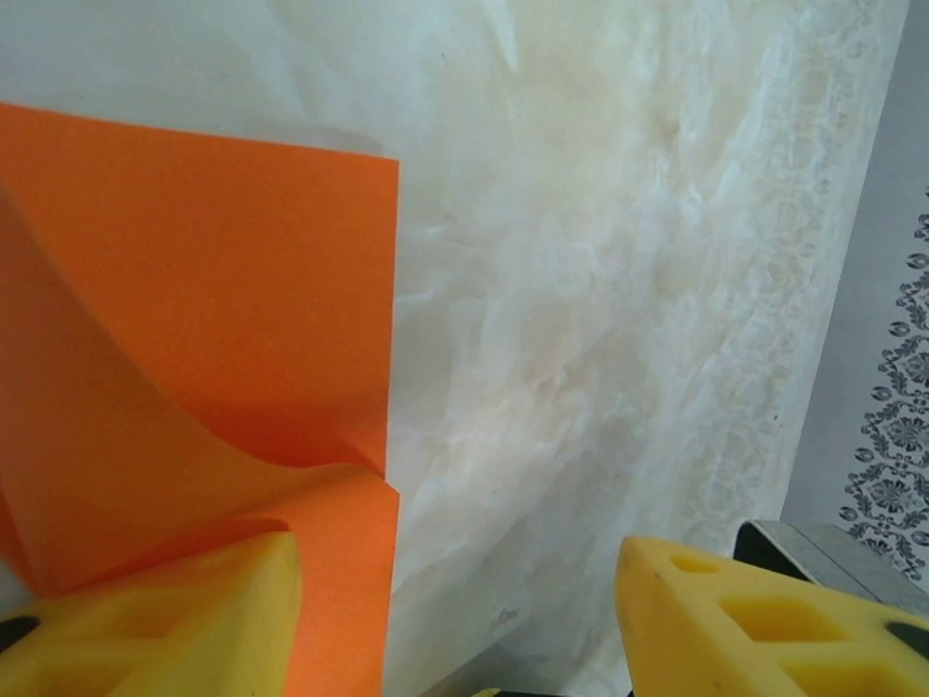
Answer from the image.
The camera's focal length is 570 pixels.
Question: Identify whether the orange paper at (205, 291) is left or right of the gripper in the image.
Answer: left

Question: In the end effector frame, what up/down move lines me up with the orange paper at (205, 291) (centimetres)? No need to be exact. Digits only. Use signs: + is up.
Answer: 5

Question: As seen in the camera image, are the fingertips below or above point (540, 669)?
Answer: above

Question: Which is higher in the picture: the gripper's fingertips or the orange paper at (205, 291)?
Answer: the orange paper at (205, 291)

